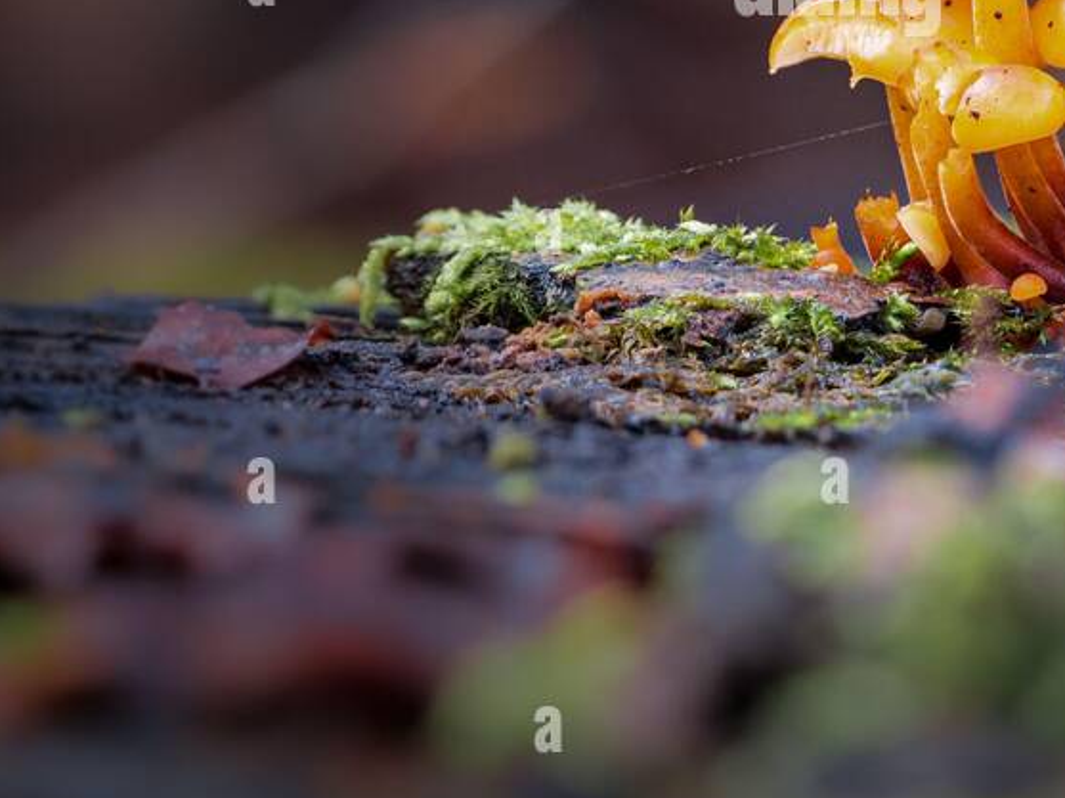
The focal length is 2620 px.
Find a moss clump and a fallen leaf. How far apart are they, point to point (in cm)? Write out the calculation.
Moss clump: pixel (536, 263), depth ≈ 30.5 cm
Fallen leaf: pixel (217, 347), depth ≈ 27.6 cm
Offset across the image ≈ 3.1 cm
Depth offset = 30.5 − 27.6 = 2.9 cm
Distance = √(offset across the image² + depth offset²) = √(3.1² + 2.9²) = 4.2 cm
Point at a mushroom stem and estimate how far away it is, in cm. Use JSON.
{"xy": [934, 192], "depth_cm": 30.2}
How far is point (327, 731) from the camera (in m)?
0.176
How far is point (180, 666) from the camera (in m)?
0.179
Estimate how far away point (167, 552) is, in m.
0.194
